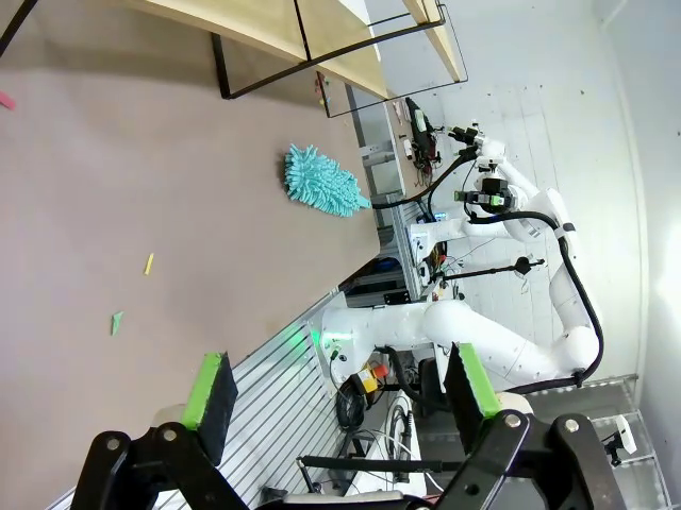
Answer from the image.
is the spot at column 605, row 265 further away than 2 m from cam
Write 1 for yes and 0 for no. 1
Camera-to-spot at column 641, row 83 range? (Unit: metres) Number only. 2.25
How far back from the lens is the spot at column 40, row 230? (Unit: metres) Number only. 0.29
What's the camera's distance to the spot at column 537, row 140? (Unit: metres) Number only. 3.03
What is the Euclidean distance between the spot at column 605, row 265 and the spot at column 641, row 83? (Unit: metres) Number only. 1.75
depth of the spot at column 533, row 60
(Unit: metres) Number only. 2.79
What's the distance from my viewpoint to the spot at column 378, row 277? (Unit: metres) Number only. 2.46
